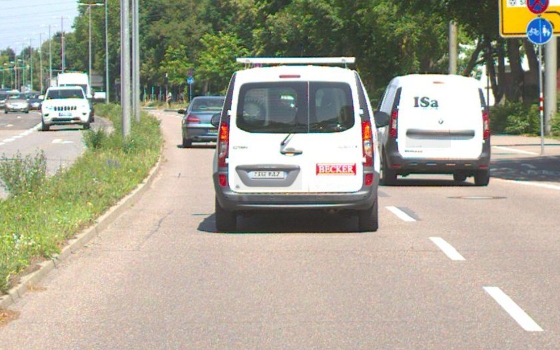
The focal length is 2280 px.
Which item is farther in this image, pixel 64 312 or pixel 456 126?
pixel 456 126

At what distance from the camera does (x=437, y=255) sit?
2043 centimetres

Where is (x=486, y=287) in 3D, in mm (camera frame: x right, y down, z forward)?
(1574, 855, 17411)

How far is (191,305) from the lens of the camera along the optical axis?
15.8 metres

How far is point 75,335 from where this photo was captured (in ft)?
45.7

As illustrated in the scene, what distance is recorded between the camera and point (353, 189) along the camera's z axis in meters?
23.3

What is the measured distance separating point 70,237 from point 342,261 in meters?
2.40

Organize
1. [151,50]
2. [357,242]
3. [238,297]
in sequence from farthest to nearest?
[151,50], [357,242], [238,297]

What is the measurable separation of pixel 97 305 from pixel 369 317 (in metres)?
1.95

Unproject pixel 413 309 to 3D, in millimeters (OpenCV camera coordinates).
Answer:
(917, 919, 15656)

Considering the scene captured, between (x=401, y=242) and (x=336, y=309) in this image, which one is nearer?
(x=336, y=309)

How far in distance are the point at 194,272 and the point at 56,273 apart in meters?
1.38

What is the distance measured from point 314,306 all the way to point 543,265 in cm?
421

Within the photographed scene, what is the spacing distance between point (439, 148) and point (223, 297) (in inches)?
751

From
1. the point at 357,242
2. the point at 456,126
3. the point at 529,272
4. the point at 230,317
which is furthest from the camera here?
the point at 456,126

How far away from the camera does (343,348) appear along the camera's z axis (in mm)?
13436

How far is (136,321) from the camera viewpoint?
14.8 m

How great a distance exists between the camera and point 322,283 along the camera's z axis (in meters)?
17.6

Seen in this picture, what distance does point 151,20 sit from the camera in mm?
46480

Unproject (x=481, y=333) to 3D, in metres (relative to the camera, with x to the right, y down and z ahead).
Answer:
(1.27, 0.99, 14.34)

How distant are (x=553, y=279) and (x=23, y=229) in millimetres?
5046

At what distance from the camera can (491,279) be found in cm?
1817

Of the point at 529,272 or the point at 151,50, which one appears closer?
the point at 529,272
